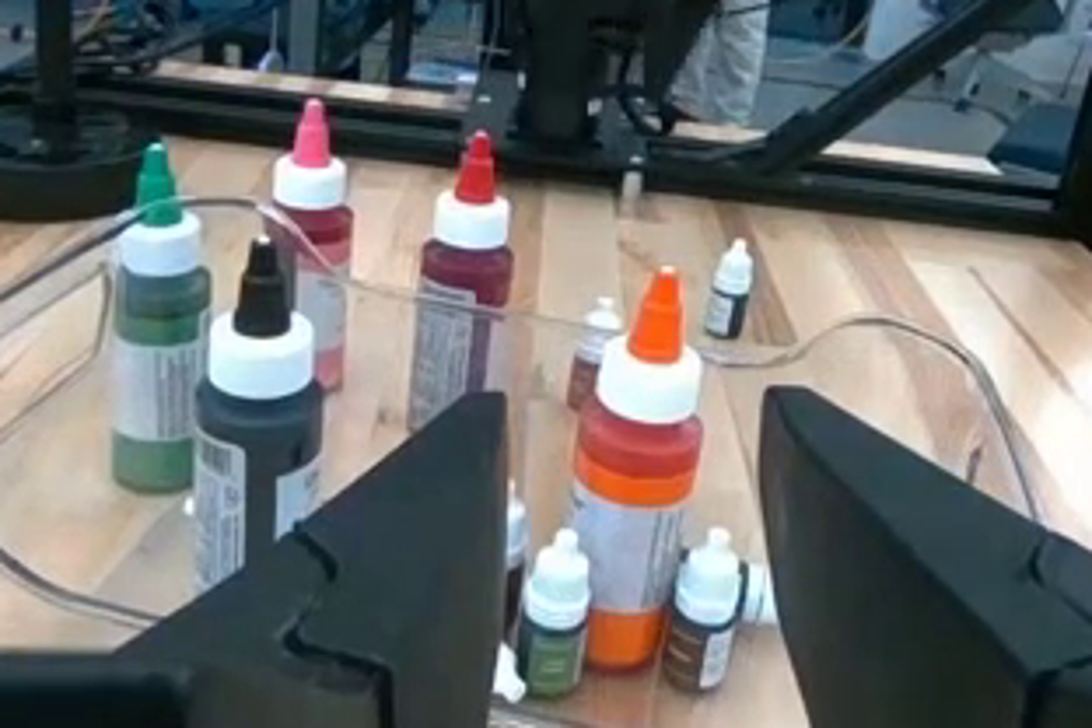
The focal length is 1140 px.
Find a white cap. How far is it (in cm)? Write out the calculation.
Pixel: (558, 593)
Edge pixels: (556, 537), (556, 628)
Apparent size = 628 − 537 = 91 px
Real size ≈ 2.5 cm
Distance = focal length × real size ÷ apparent size = 1140 × 2.5 ÷ 91 = 31.3 cm
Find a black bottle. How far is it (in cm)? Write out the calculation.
Pixel: (257, 393)
Edge pixels: (196, 413), (319, 418)
Apparent size = √((319 − 196)² + (418 − 413)²) = 123 px
Real size ≈ 2.8 cm
Distance = focal length × real size ÷ apparent size = 1140 × 2.8 ÷ 123 = 26.0 cm
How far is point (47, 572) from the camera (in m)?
0.352
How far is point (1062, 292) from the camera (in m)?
0.697
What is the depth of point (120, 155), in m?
0.638
